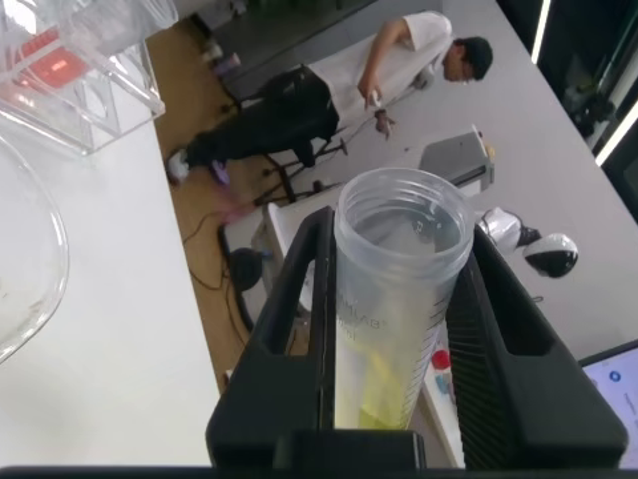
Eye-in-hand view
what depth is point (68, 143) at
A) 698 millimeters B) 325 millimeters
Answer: B)
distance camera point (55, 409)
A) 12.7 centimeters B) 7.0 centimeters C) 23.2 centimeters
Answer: C)
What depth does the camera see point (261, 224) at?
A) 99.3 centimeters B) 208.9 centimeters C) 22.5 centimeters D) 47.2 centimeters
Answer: B)
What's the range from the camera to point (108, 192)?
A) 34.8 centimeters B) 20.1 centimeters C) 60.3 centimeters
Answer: A)
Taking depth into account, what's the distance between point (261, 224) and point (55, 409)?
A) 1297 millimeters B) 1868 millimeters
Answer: B)
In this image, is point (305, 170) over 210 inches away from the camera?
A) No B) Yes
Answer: A)
